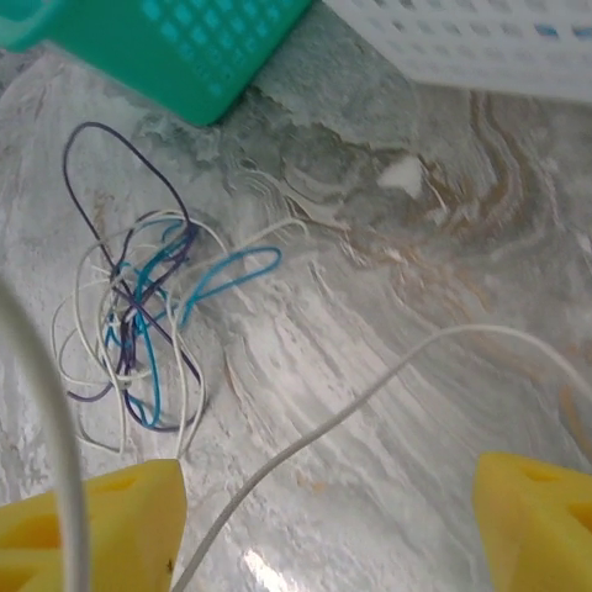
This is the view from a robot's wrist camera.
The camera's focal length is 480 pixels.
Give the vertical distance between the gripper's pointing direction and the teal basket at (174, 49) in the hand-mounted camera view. up 81 mm
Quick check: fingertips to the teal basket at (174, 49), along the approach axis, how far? 192 mm
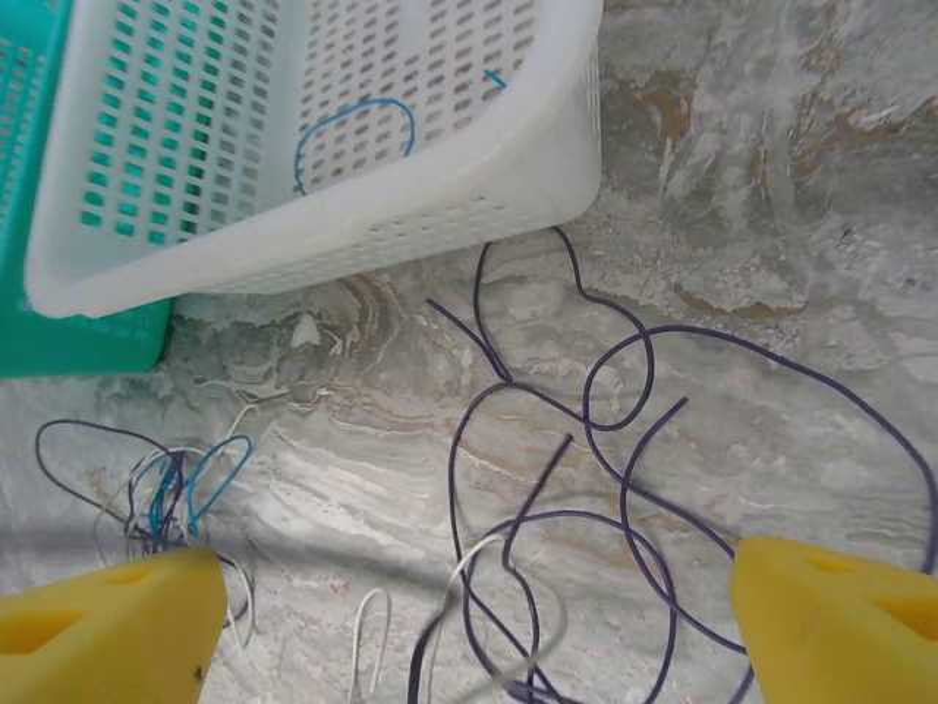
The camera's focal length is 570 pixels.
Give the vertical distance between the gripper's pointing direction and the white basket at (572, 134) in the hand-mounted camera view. up 58 mm
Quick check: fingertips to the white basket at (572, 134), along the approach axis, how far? 111 mm
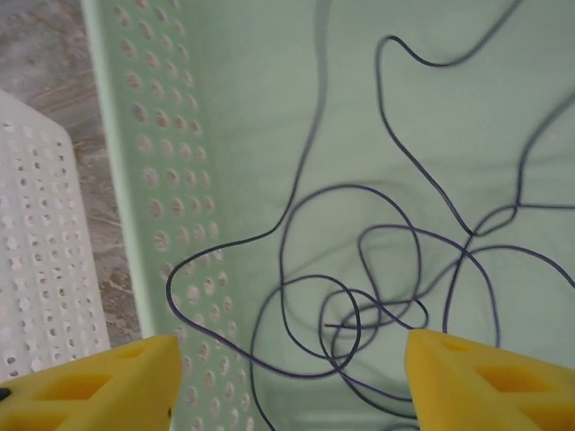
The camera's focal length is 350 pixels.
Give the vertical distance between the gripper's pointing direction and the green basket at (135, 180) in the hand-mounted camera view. up 22 mm
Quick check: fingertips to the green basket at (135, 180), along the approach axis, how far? 73 mm
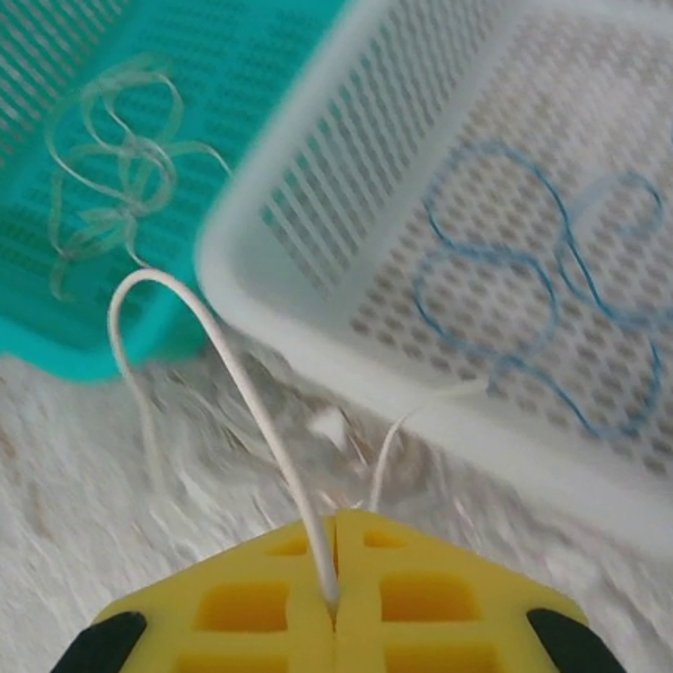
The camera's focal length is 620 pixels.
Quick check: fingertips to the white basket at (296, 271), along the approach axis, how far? 210 mm
